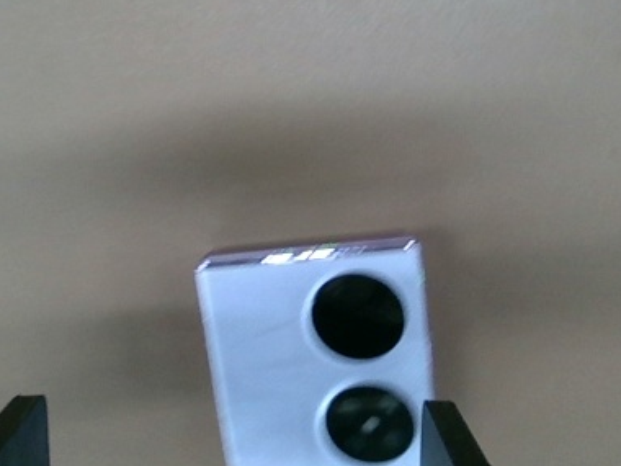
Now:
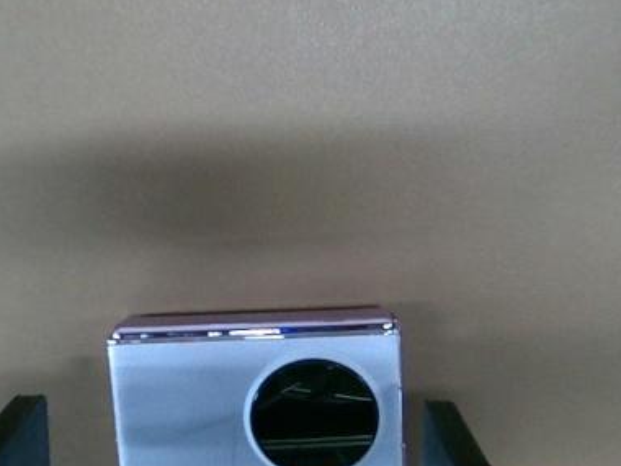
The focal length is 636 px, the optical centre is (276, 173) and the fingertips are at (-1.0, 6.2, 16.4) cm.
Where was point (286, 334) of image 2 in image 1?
[333, 255]
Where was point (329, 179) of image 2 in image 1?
[359, 135]
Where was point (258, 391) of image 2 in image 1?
[314, 299]
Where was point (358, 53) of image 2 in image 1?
[374, 34]
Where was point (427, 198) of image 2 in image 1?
[437, 145]
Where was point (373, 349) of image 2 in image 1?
[399, 263]
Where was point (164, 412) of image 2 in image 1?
[243, 320]
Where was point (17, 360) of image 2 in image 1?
[127, 290]
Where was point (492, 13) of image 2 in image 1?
out of view
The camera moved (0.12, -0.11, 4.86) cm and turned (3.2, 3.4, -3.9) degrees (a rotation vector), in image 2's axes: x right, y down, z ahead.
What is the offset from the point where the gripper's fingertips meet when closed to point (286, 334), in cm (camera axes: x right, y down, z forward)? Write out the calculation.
Same point in image 1: (333, 255)
Lens distortion: small
Without the rotation = (333, 255) rotated by (-3.2, -3.4, 3.9) degrees = (289, 293)
Disparity in y = 293 - 334 = -41 px
Pixels from centre = 293 - 173 = 120 px
Depth = (focal length * move down - pixels from centre * move ahead) / disparity = (636 * (-0.11) - 120 * 4.86) / (-41) = (-69.96 - 583.2) / (-41) = -653.16 / (-41) = 15.9 cm
Right of the camera = (x - centre x) * depth / focal length = (286 - 276) * 15.9 / 636 = 0.2 cm
Down from the camera = (y - centre y) * depth / focal length = (334 - 173) * 15.9 / 636 = 4.0 cm
From the fingertips = (right, down, depth) - fingertips = (0.2, 4.0, 15.9) - (-1.0, 6.2, 16.4) = (1.2, -2.2, -0.5) cm
Is that point where the fingertips would close? no
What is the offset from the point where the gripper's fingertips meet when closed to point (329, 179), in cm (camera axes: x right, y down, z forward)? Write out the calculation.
Same point in image 1: (359, 135)
Lens distortion: small
Without the rotation = (359, 135) rotated by (-3.2, -3.4, 3.9) degrees = (322, 175)
Disparity in x = 322 - 329 = -7 px, too small to triangulate
Depth by eye ~ 16.5 cm
Right of the camera = (x - centre x) * depth / focal length = (329 - 276) * 16.5 / 636 = 1.4 cm
Down from the camera = (y - centre y) * depth / focal length = (179 - 173) * 16.5 / 636 = 0.2 cm
From the fingertips = (right, down, depth) - fingertips = (1.4, 0.2, 16.5) - (-1.0, 6.2, 16.4) = (2.4, -6.0, 0.1) cm
Is that point where the fingertips would close? no
